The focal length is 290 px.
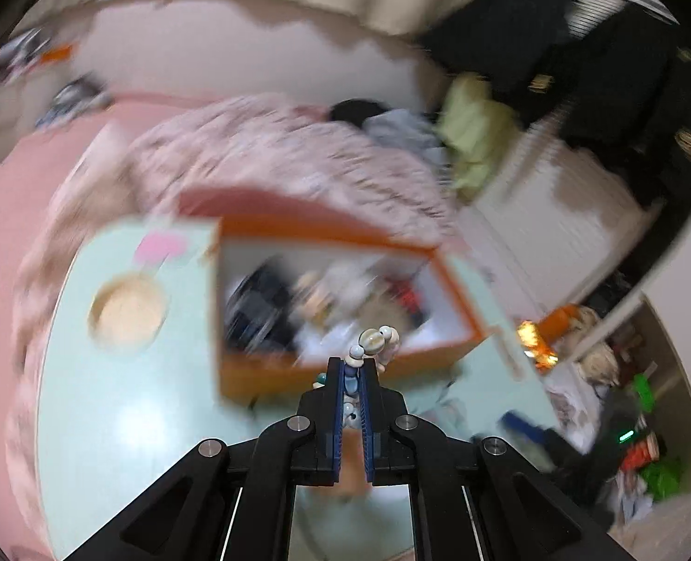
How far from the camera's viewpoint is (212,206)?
32.6 cm

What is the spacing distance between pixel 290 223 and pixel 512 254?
863mm

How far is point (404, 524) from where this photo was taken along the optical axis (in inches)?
6.41

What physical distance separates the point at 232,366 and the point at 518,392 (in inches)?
13.94

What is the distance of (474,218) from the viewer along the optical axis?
3.294 ft

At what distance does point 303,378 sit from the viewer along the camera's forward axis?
0.179 metres

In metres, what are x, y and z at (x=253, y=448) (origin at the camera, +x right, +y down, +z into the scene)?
(-0.026, 0.047, 0.067)

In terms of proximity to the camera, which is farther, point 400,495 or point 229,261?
point 229,261

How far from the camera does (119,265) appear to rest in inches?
8.55

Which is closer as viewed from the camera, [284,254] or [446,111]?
[284,254]

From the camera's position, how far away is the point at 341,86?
1.115 metres

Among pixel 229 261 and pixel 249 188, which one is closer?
pixel 229 261

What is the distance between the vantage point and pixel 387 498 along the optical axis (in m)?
0.177

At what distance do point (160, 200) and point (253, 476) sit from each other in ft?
2.000

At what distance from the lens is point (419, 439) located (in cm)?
6.6

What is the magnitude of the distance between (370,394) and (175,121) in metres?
0.912

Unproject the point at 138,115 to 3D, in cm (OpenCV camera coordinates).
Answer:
(-79.0, -64.5, 73.6)

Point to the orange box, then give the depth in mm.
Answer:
(267, 378), 168 mm
